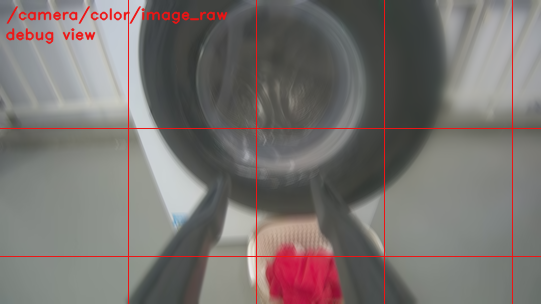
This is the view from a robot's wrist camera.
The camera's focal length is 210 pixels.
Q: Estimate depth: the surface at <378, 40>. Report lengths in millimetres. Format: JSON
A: {"result_mm": 352}
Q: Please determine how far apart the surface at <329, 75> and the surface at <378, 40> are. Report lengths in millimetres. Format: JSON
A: {"result_mm": 105}
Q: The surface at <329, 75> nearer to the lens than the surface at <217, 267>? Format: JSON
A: {"result": true}
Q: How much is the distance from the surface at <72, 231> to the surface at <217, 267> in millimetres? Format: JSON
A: {"result_mm": 506}
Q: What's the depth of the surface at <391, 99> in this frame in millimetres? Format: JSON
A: {"result_mm": 393}
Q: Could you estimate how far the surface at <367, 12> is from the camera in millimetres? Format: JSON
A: {"result_mm": 333}
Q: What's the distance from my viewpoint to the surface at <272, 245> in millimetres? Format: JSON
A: {"result_mm": 564}
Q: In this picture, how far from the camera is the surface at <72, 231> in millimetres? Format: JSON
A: {"result_mm": 635}
